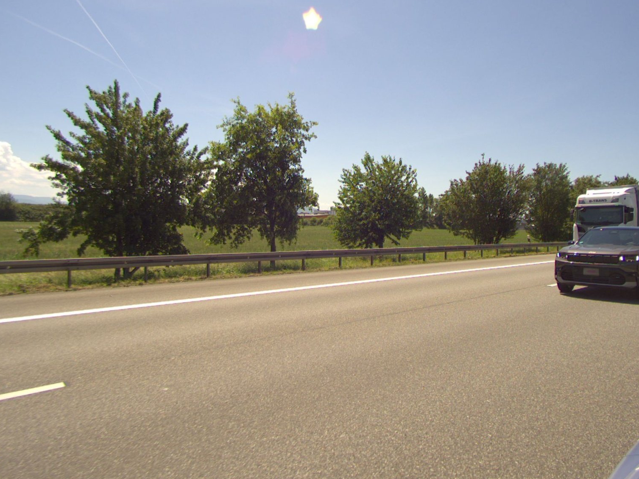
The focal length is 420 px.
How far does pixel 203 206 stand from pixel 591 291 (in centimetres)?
1380

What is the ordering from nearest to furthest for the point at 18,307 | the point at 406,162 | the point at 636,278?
the point at 18,307 < the point at 636,278 < the point at 406,162

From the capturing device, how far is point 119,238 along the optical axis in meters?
15.8

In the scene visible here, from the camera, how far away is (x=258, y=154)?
19.1 metres

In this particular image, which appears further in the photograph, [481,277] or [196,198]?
[196,198]

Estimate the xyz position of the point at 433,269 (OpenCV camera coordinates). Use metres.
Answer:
(4.29, 1.09, 15.98)

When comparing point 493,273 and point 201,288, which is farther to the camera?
point 493,273

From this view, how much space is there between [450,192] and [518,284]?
1037 inches

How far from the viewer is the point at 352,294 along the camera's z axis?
973 cm

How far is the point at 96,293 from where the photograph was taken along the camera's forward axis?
383 inches

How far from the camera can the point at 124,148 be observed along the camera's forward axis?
14524 millimetres

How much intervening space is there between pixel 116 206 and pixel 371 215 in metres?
14.7

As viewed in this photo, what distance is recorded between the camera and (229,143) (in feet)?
65.5

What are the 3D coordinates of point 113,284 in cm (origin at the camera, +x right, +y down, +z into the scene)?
(-541, 114, 1105)

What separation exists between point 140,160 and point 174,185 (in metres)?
1.76

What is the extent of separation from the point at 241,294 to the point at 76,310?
3286 millimetres

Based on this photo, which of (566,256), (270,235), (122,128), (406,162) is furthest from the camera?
(406,162)

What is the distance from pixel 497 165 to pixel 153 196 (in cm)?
2649

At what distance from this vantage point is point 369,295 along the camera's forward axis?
959 cm

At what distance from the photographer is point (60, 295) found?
30.6 feet

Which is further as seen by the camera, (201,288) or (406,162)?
(406,162)

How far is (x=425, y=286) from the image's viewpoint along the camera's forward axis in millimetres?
11063

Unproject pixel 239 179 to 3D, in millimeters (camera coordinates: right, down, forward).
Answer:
(-3847, -2750, 20085)
